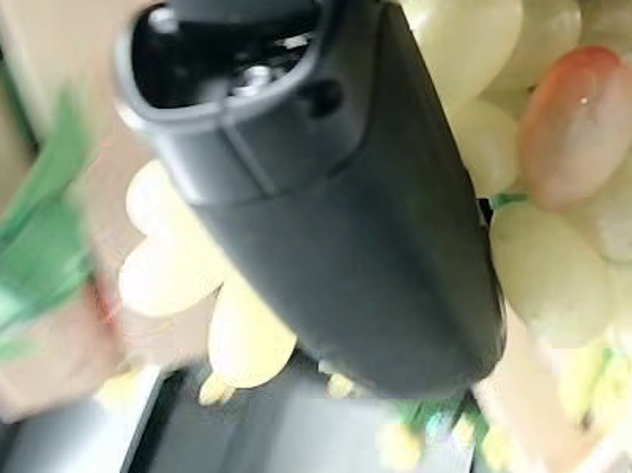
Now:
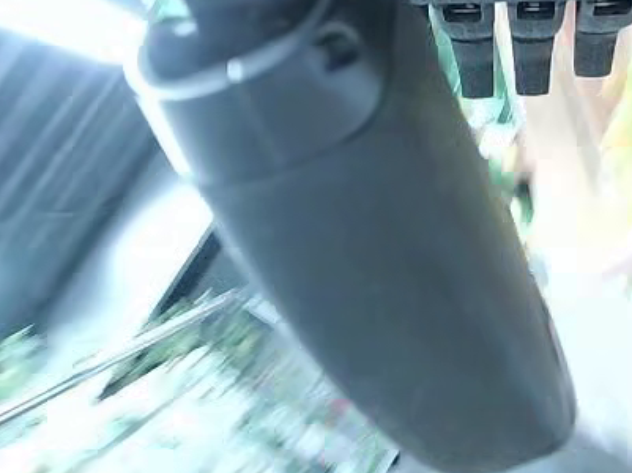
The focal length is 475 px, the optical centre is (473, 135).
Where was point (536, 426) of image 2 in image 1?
on the gripper
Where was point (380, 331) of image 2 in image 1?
moved
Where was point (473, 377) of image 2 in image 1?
moved
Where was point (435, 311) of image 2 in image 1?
moved
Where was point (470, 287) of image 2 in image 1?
moved
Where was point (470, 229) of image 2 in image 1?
on the gripper
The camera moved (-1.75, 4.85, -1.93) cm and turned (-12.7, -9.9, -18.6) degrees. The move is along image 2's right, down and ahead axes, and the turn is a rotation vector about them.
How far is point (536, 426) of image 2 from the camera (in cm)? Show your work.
Match in image 1: it moves with the camera, so can't triangulate
Depth by eye ≈ 8.9 cm
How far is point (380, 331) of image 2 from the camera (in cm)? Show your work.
Match in image 1: it moved, so can't triangulate
Depth by eye ≈ 6.9 cm
